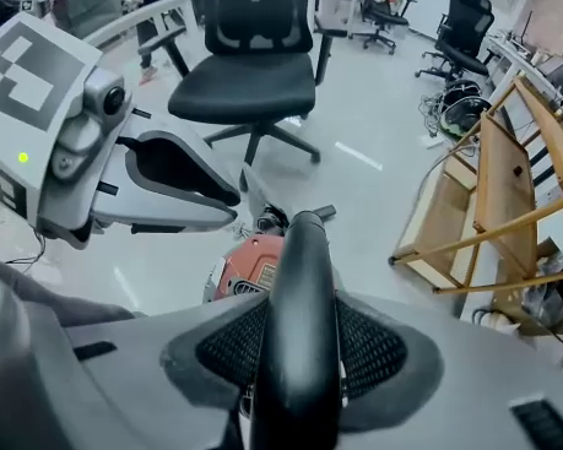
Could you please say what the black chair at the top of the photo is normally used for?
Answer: It is normally used for sitting on, such as when working at a desk.
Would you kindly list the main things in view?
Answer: In view are two grippers, a black tube, a red machine on the floor, several office chairs, a wooden frame and some cables.
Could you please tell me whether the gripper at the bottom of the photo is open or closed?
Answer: Closed around a black tube
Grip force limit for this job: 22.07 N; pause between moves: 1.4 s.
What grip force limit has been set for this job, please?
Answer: The grip force limit is set to 22.07 N.
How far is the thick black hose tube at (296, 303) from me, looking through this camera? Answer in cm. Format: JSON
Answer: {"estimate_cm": 8.7}
